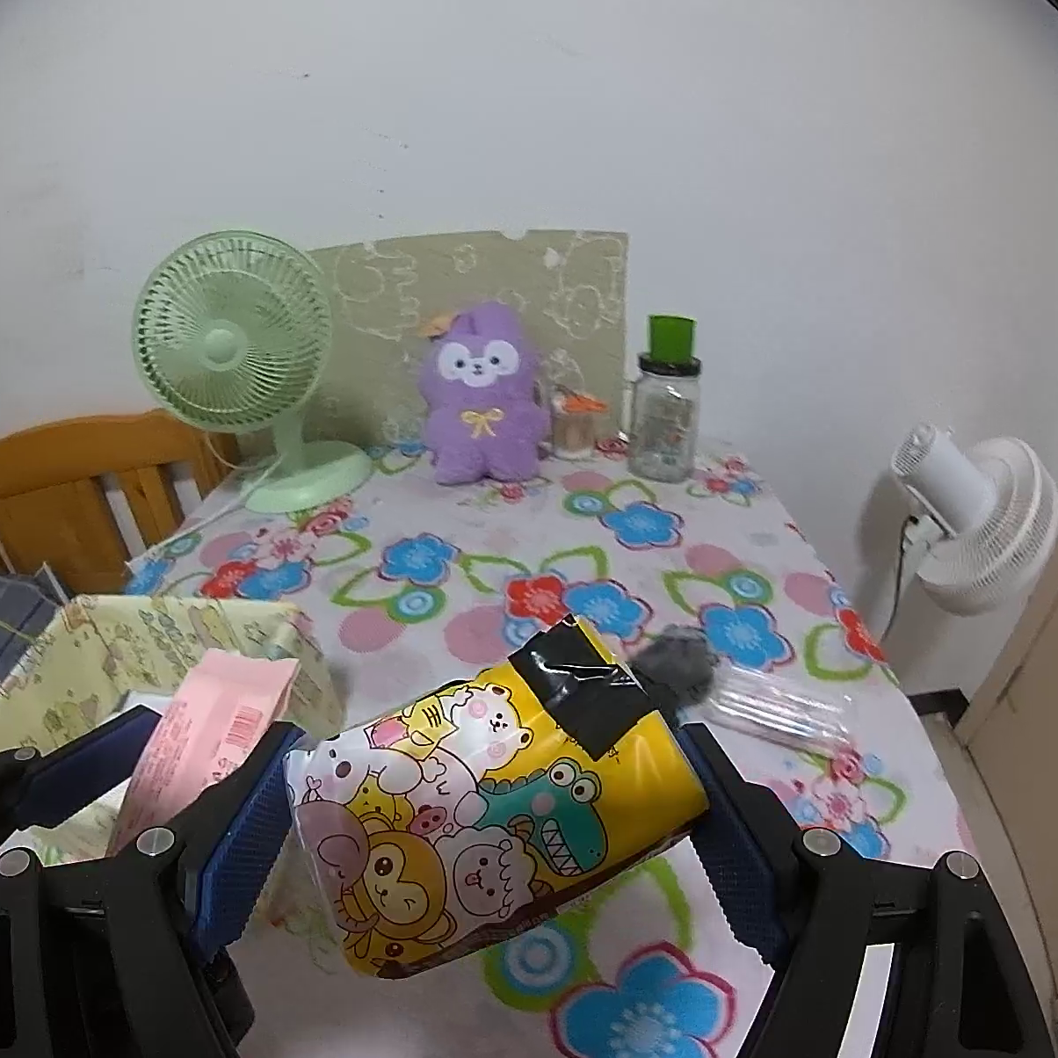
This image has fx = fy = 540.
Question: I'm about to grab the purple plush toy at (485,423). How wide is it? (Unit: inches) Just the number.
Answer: 4.9

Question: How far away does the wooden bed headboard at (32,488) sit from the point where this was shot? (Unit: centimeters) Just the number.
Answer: 74.3

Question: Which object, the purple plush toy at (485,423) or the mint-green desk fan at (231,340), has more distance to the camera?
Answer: purple plush toy

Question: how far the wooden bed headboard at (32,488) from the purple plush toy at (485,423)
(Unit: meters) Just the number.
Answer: 0.877

